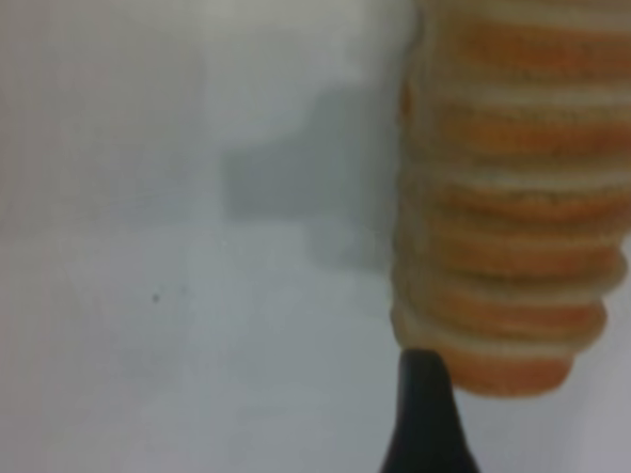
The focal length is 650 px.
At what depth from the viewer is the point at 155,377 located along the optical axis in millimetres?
214

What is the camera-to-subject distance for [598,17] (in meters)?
0.135

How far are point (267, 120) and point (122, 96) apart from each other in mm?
39

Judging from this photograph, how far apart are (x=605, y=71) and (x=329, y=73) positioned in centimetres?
6.9

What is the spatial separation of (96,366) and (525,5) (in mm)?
163

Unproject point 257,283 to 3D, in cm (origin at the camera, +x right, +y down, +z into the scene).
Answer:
(-1.8, 1.5, 20.2)

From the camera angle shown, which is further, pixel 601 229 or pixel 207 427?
pixel 207 427

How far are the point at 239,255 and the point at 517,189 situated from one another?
86mm

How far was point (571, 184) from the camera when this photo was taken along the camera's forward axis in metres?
0.148

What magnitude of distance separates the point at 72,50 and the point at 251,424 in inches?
5.21

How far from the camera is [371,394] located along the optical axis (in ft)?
0.731

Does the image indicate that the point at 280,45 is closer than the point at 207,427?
Yes

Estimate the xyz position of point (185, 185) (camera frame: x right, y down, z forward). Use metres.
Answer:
(-0.037, -0.015, 0.186)

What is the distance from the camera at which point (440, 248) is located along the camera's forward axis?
160 millimetres

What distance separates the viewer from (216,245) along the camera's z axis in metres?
0.195

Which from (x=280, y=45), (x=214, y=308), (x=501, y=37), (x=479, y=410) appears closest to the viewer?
(x=501, y=37)

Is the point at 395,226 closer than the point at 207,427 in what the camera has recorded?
Yes

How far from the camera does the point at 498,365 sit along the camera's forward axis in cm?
17.0

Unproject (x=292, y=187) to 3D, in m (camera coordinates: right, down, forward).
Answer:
(-0.007, -0.014, 0.189)

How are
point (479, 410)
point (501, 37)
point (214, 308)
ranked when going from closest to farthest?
point (501, 37)
point (214, 308)
point (479, 410)

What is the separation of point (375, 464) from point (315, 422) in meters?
0.030

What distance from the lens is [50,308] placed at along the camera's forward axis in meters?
0.200

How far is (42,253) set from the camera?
7.57 inches
